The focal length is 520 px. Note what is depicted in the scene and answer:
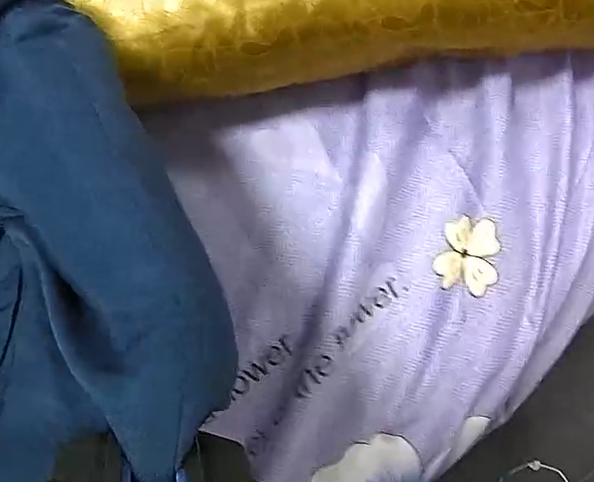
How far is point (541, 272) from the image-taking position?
26.4cm

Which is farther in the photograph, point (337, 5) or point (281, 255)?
point (281, 255)

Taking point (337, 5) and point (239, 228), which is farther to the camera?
point (239, 228)

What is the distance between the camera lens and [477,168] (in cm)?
27.0

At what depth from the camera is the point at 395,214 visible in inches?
10.81

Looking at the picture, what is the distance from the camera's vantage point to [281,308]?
0.273 meters

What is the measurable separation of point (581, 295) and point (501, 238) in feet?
0.230

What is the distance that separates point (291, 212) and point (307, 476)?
5.67 inches

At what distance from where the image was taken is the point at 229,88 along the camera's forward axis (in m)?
0.268

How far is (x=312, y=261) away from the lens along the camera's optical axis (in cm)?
27.6

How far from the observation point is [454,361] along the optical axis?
0.856 feet

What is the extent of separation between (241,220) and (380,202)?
0.251ft

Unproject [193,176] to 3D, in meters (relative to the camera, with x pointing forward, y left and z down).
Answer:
(0.289, 0.058, -0.037)

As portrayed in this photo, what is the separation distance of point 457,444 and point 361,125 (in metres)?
0.184

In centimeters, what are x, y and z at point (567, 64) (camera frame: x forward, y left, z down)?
(26.5, -16.7, -10.1)

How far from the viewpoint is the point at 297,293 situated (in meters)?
0.273

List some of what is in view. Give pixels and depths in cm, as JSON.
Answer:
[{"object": "lavender bedsheet", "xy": [445, 258], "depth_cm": 26.7}]
